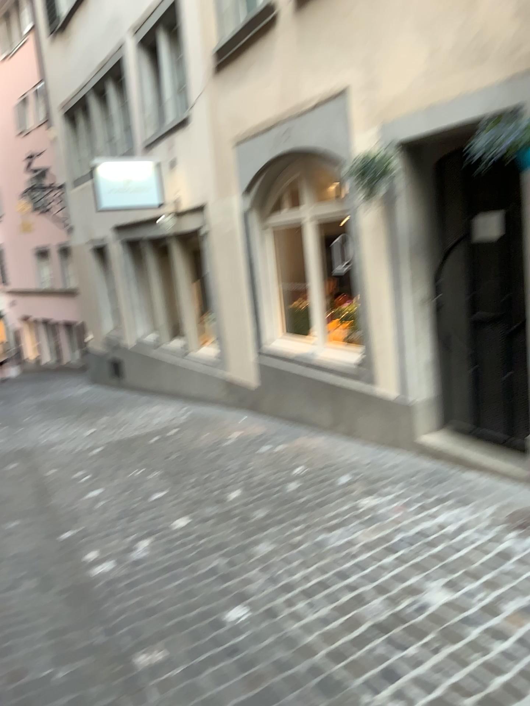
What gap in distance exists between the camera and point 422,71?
3.53 metres

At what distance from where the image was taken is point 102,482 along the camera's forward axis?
475 cm

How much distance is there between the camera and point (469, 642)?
2158 millimetres

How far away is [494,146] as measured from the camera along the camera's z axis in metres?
3.35

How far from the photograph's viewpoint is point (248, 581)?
2.85 metres

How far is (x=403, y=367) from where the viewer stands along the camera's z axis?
13.8 feet

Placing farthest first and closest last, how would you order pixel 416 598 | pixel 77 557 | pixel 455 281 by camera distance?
pixel 455 281, pixel 77 557, pixel 416 598

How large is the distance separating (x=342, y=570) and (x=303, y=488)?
113 centimetres

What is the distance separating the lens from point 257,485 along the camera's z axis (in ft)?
13.6

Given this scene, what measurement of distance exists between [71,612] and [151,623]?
470 millimetres

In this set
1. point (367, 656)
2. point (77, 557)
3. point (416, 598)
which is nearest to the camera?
point (367, 656)

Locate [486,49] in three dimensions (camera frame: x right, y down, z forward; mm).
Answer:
(1162, -1594, 3098)

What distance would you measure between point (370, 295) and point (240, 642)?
273 cm

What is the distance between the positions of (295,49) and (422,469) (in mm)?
3214

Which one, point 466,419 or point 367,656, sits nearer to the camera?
point 367,656

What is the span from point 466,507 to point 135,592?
180 centimetres

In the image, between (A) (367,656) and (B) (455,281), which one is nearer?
(A) (367,656)

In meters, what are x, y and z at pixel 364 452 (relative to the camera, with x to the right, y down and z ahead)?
(0.75, 0.77, 4.47)

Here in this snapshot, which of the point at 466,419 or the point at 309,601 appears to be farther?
the point at 466,419

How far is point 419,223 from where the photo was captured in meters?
3.96

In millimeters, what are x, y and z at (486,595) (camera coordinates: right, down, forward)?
(901, 1004, 2402)

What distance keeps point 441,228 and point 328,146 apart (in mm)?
1241

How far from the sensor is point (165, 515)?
3.88 m
